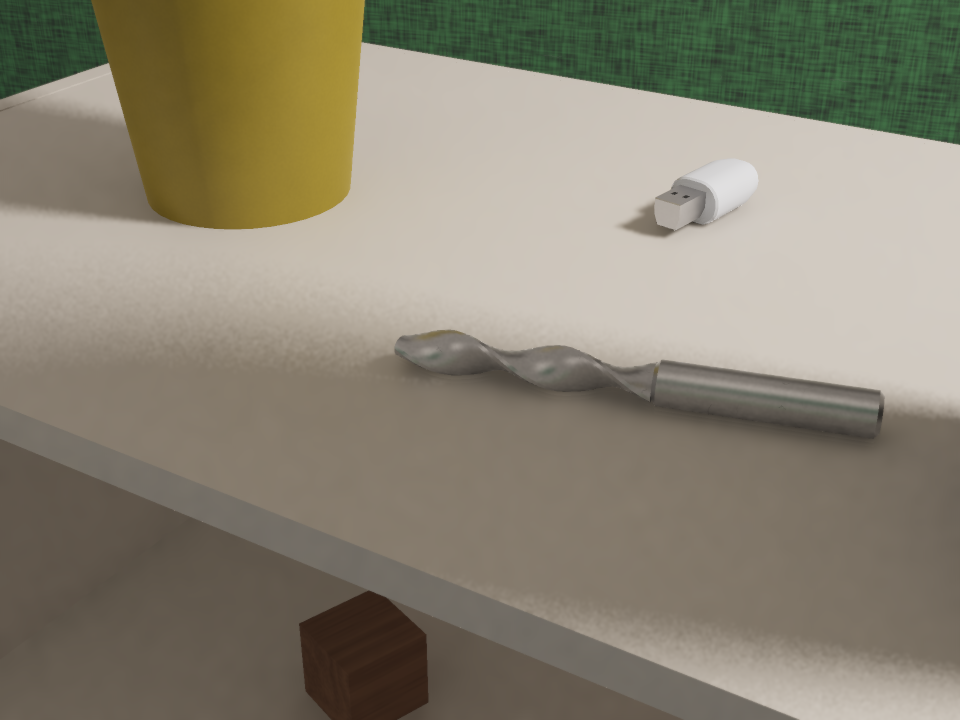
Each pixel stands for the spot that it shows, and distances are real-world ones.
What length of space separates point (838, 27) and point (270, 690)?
0.439 metres

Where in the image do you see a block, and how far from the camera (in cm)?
(365, 660), 43.2 cm

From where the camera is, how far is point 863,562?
8.30 inches

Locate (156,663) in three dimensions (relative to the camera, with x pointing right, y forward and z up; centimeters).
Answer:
(-12.2, 47.8, -11.5)

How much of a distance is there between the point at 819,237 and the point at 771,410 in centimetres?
9.8

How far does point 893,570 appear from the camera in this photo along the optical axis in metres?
0.209

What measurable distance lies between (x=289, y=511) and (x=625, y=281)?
0.115 metres

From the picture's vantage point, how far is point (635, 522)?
0.724 ft

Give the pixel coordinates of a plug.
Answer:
[706,193]

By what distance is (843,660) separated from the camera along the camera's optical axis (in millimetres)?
191

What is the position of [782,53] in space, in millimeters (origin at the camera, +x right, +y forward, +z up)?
(161, 672, 163)

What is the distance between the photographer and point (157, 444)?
9.55 inches

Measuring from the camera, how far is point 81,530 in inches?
19.69

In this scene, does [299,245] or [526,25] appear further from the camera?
[526,25]

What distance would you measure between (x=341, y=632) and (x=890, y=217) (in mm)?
233

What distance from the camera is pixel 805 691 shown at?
185 millimetres

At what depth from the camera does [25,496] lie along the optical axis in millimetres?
470

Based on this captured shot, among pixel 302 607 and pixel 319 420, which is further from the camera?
pixel 302 607

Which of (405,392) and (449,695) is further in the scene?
(449,695)
